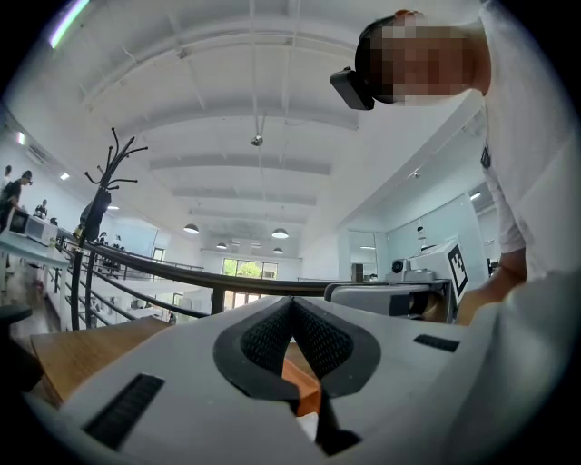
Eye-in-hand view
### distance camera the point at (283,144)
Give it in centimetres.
322 cm

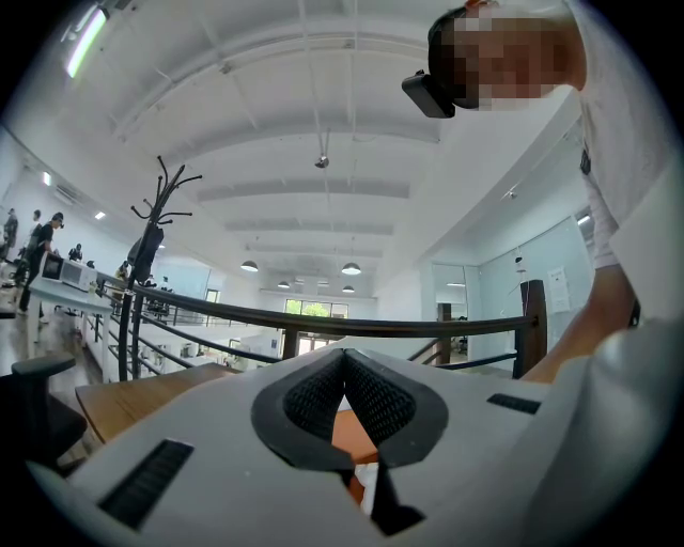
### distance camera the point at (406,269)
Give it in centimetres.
456 cm

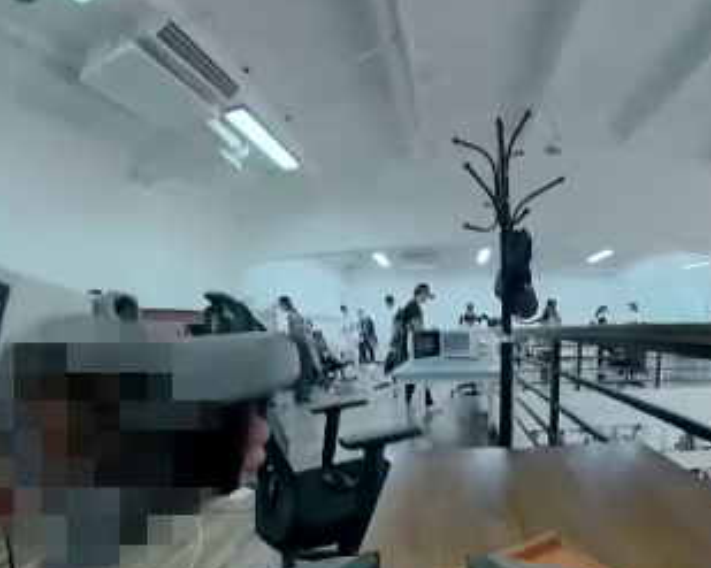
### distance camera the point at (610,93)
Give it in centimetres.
379 cm

